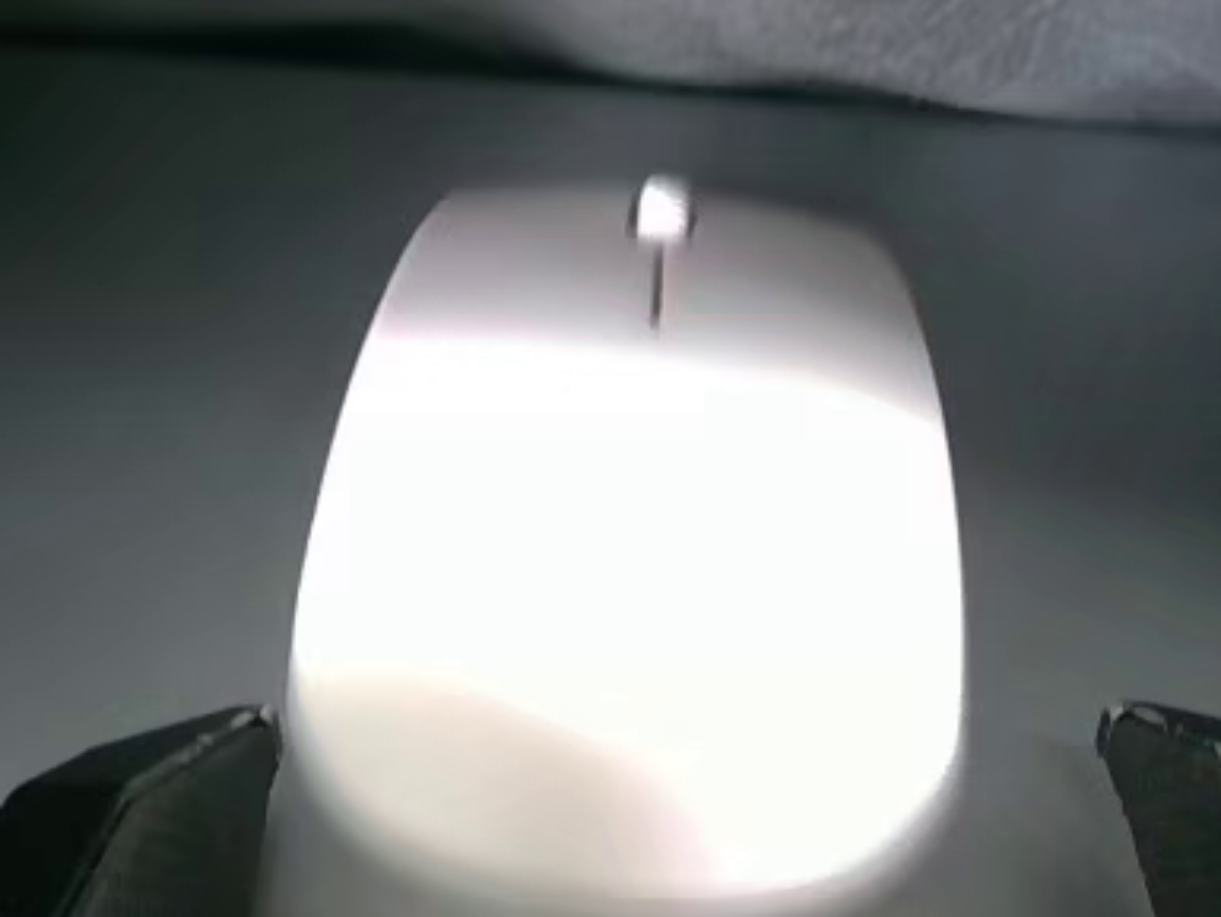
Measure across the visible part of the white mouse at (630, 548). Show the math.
Physical size ~ 5.4 cm
Opposite edges: (319, 502), (962, 598)
Apparent size = sqrt((962 - 319)**2 + (598 - 502)**2) = 650 px
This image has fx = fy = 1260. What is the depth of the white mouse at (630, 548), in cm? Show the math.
Distance from the camera = focal length * physical size / apparent size = 1260 * 5.4 / 650 = 10.5 cm
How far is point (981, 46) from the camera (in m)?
0.17
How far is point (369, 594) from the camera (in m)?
0.10
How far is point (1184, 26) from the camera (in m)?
0.16
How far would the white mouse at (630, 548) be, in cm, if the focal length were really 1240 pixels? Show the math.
Distance from the camera = focal length * physical size / apparent size = 1240 * 5.4 / 650 = 10.3 cm
